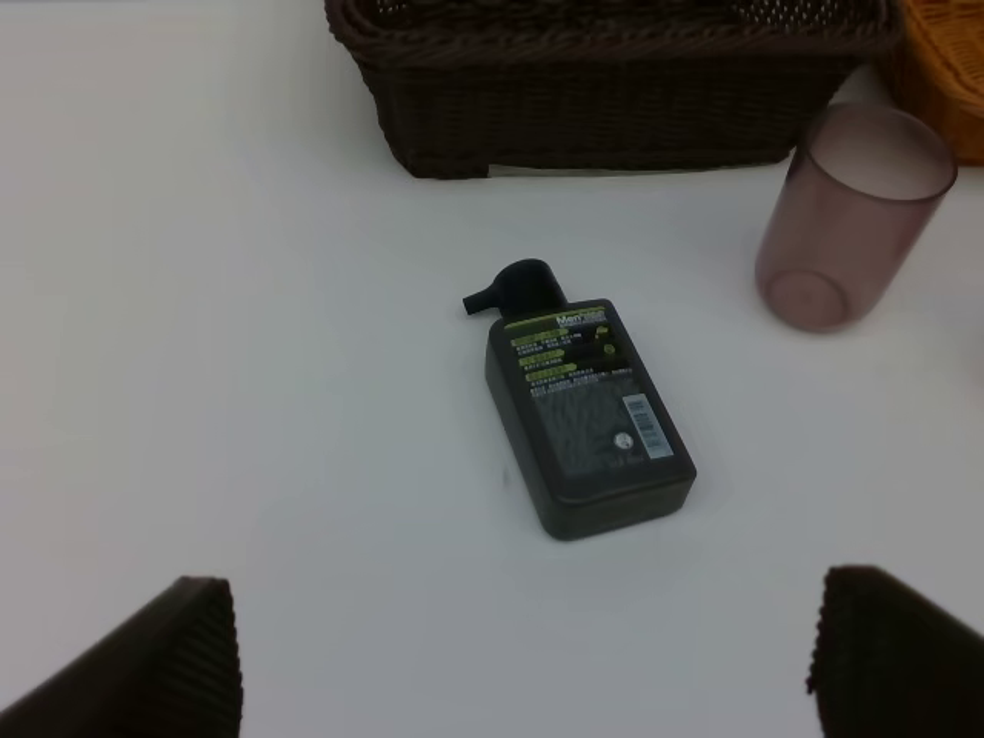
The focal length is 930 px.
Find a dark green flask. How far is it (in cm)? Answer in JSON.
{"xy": [585, 403], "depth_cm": 39.9}
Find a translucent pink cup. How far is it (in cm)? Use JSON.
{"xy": [851, 216], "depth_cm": 41.1}
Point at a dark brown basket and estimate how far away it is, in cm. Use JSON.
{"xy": [615, 93], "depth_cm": 48.4}
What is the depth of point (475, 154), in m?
0.518
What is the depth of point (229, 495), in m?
0.404
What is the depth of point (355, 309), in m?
0.473
